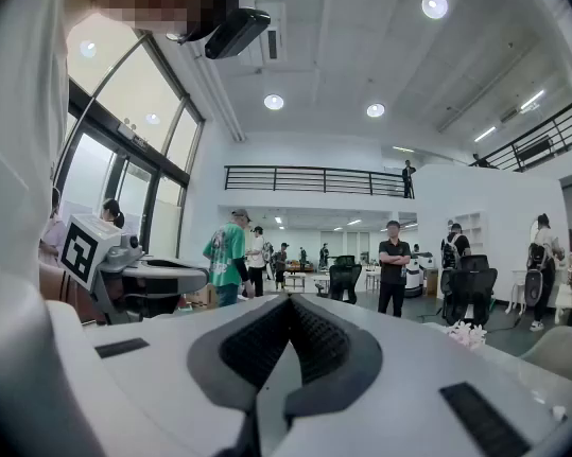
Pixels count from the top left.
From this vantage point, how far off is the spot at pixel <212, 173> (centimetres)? 384.2 cm
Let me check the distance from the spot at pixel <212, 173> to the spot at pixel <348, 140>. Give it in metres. 4.376 m
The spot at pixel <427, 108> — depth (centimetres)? 335.5 cm
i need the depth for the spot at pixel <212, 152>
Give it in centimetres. 370.3 cm
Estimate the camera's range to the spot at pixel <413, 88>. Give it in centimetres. 289.8 cm
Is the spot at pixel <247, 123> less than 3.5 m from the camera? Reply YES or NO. NO
